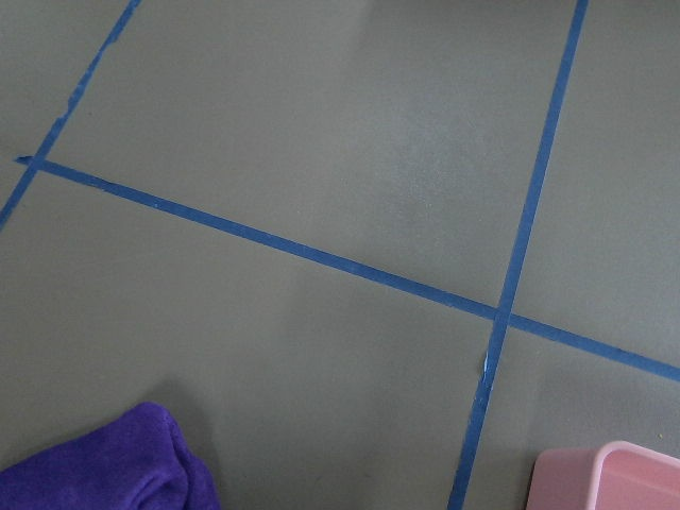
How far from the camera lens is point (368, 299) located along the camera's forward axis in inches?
14.90

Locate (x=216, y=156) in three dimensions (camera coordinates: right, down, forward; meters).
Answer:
(-0.106, -0.082, 0.416)

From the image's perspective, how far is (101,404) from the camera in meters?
0.35

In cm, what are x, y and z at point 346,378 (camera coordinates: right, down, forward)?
(0.4, 9.2, 36.0)

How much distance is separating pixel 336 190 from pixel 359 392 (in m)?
0.16

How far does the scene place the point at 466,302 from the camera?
14.85 inches

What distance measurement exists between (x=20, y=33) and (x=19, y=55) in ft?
0.09

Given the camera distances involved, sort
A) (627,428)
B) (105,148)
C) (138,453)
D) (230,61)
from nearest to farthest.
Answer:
(138,453) < (627,428) < (105,148) < (230,61)

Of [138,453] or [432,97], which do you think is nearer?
[138,453]

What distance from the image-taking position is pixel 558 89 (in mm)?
436

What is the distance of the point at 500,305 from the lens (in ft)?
1.24

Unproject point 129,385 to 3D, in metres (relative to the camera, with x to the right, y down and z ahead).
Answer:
(-0.155, 0.096, 0.359)

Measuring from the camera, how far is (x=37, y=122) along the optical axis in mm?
426

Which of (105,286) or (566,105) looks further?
(566,105)

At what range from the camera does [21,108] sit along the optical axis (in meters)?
0.43

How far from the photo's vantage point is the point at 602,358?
36.4 centimetres

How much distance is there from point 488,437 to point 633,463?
0.298ft

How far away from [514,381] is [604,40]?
1.068ft

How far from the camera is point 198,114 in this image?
428 millimetres

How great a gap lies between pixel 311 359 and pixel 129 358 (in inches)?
5.34

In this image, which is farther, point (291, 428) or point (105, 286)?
point (105, 286)

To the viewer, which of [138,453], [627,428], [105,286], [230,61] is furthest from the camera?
[230,61]

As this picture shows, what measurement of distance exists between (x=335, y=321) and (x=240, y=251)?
0.09 m
